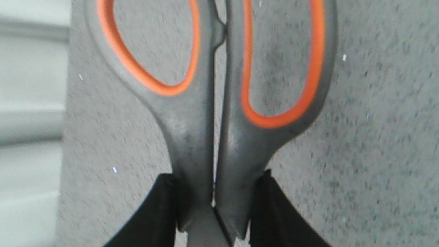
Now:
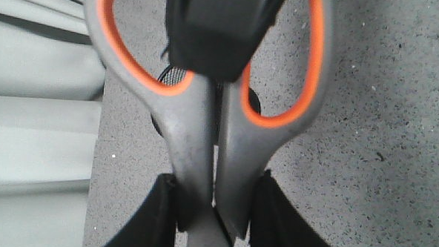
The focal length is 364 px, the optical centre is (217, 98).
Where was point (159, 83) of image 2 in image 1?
moved
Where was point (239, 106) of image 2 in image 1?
moved
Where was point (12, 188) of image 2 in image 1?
out of view
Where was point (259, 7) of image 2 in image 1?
moved
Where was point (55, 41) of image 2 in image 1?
out of view
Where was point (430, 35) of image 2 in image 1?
out of view
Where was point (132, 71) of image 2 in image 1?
moved
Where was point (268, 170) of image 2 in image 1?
on the gripper
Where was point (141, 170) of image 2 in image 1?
[138, 6]
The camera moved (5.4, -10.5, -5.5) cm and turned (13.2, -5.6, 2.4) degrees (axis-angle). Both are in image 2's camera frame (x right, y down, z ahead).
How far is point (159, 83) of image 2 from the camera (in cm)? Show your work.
Match in image 1: it moved, so can't triangulate
Depth by eye ≈ 10.9 cm
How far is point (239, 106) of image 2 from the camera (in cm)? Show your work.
Match in image 1: it moved, so can't triangulate
Depth by eye ≈ 10.5 cm
